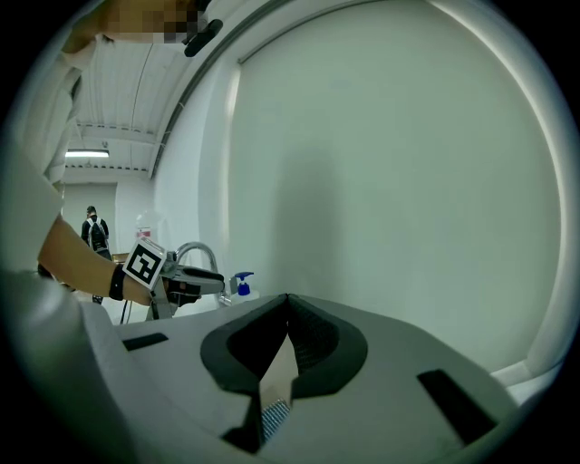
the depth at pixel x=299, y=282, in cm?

About 46.5cm from the camera.

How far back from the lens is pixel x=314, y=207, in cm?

Depth: 42.7cm.

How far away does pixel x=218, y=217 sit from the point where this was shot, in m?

0.665m or so.

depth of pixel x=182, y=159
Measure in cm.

77.5cm, roughly.

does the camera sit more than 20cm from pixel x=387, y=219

yep

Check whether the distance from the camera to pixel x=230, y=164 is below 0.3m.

nope

